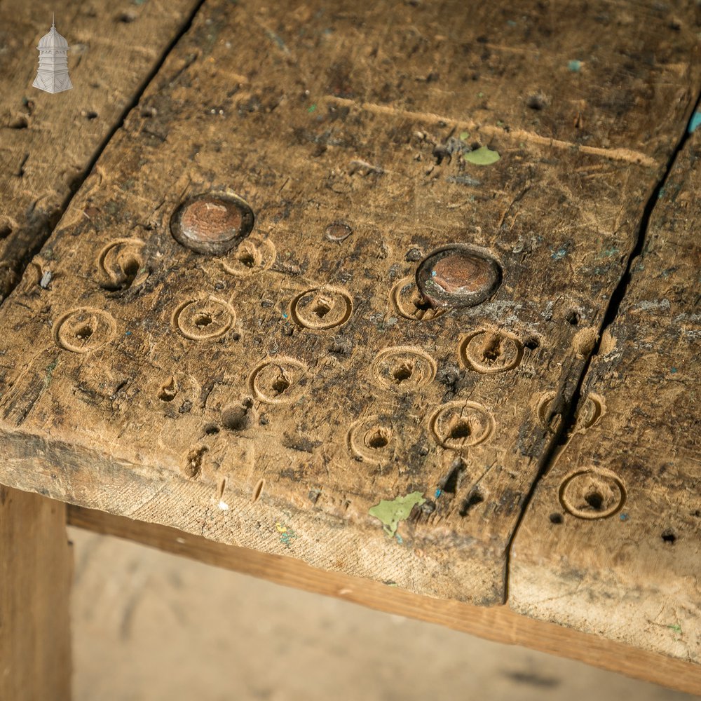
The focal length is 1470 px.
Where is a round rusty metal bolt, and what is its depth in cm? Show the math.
Pixel: (212, 222)
Endpoints: (170, 228), (254, 216)
Apparent size = sqrt((254 - 170)^2 + (228 - 216)^2) = 85 px
Physical size ≈ 3.0 cm
Depth = focal length * physical size / apparent size = 1470 * 3.0 / 85 = 51.9 cm
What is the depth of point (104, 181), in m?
0.54
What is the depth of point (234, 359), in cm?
49.5
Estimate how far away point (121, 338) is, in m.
0.50
